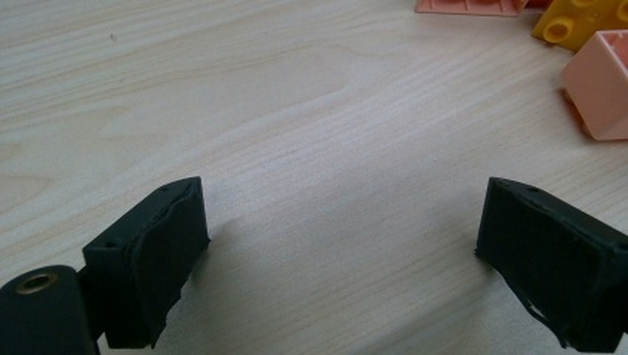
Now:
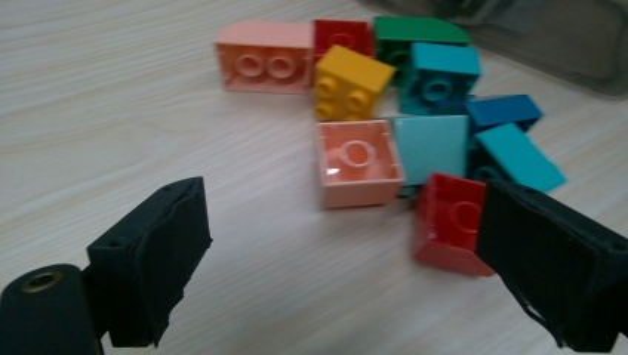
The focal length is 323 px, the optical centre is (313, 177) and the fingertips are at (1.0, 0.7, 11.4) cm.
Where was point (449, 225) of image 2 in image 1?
out of view
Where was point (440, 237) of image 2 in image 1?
out of view
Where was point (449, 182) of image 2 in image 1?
out of view
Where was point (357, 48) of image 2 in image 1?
out of view
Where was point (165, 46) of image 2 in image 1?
out of view
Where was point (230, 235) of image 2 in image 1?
[478, 172]
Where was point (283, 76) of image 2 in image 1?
out of view
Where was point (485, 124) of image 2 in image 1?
out of view
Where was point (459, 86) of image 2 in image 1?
out of view
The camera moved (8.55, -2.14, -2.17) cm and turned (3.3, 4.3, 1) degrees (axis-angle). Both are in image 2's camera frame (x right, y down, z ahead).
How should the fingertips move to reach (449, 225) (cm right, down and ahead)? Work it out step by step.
In image 1: out of view, so can't triangulate
Depth ~ 12.2 cm
Right of the camera = (x - centre x) * depth / focal length = (449 - 313) * 12.2 / 323 = 5.1 cm
Down from the camera = (y - centre y) * depth / focal length = (225 - 177) * 12.2 / 323 = 1.8 cm
From the fingertips = (right, down, depth) - fingertips = (5.1, 1.8, 12.2) - (1.0, 0.7, 11.4) = (4.1, 1.1, 0.8) cm
Would the fingertips close on that exact spot? maybe
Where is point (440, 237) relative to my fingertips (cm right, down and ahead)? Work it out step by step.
In image 1: out of view, so can't triangulate
Depth ~ 12.1 cm
Right of the camera = (x - centre x) * depth / focal length = (440 - 313) * 12.1 / 323 = 4.8 cm
Down from the camera = (y - centre y) * depth / focal length = (237 - 177) * 12.1 / 323 = 2.2 cm
From the fingertips = (right, down, depth) - fingertips = (4.8, 2.2, 12.1) - (1.0, 0.7, 11.4) = (3.8, 1.5, 0.7) cm
Would the fingertips close on that exact spot? maybe
